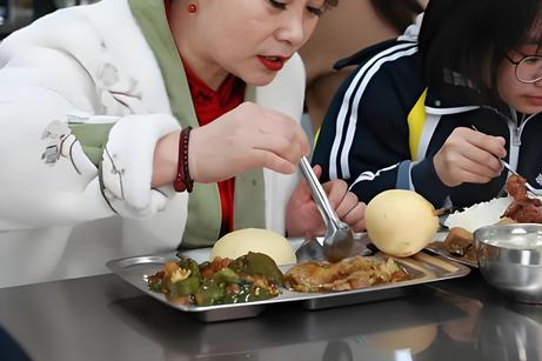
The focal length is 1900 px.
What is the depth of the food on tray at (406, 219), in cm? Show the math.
Edges: (364, 222), (439, 222)
True size ≈ 8.4 cm
Size in pixels = 439 - 364 = 75 px
Depth = focal length * true size / size in pixels = 1900 * 8.4 / 75 = 212.8 cm
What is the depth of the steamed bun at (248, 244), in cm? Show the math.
Edges: (211, 248), (296, 257)
True size ≈ 9.3 cm
Size in pixels = sqrt((296 - 211)^2 + (257 - 248)^2) = 85 px
Depth = focal length * true size / size in pixels = 1900 * 9.3 / 85 = 207.9 cm
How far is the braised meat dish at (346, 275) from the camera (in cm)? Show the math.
Edges: (285, 283), (405, 268)
True size ≈ 12.8 cm
Size in pixels = sqrt((405 - 285)^2 + (283 - 268)^2) = 121 px
Depth = focal length * true size / size in pixels = 1900 * 12.8 / 121 = 201.0 cm
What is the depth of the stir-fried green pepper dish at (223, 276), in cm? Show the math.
Edges: (147, 284), (283, 276)
True size ≈ 14.1 cm
Size in pixels = sqrt((283 - 147)^2 + (284 - 276)^2) = 136 px
Depth = focal length * true size / size in pixels = 1900 * 14.1 / 136 = 197.0 cm
